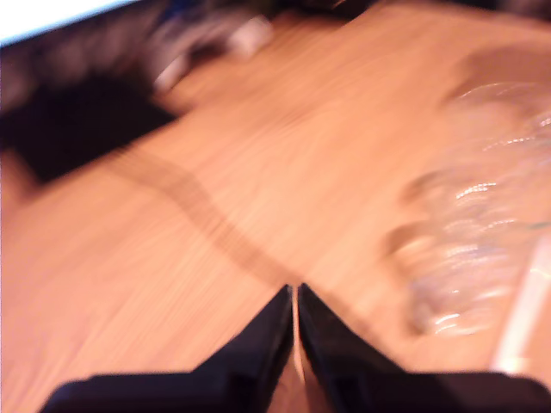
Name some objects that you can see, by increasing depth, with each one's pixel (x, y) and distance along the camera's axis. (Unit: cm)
- white stick: [527, 306], 26.4 cm
- clear plastic container: [486, 199], 33.2 cm

